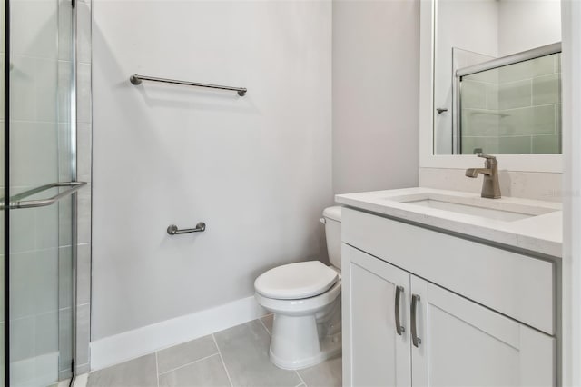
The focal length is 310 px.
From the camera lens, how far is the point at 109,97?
4.94ft

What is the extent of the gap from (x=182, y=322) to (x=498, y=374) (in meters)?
1.54

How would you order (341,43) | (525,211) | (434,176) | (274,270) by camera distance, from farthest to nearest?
(341,43) → (274,270) → (434,176) → (525,211)

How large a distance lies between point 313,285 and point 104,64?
57.5 inches

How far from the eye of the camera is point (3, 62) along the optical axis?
0.77 metres

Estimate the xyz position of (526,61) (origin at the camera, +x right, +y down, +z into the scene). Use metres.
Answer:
(0.86, -0.48, 1.13)

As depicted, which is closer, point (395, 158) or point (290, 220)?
point (395, 158)

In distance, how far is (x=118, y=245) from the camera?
1565 millimetres

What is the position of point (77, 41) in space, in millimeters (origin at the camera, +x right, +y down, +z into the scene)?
(-972, -694, 1411)

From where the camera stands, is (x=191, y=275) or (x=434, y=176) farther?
(x=191, y=275)

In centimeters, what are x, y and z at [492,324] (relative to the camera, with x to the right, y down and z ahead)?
(45, 29, 69)

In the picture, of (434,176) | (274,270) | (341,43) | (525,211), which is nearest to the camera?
(525,211)

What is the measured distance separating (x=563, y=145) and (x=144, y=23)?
5.81 feet

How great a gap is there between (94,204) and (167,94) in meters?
0.66

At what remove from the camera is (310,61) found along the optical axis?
2.08 meters

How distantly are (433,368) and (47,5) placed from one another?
178cm

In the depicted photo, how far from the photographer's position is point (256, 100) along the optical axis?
6.19 ft

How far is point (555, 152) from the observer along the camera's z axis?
41.3 inches

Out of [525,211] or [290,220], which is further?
[290,220]

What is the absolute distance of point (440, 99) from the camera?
1433 millimetres

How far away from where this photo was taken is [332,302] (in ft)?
4.98

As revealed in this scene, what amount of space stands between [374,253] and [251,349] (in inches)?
40.3

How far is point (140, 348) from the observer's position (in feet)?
5.32
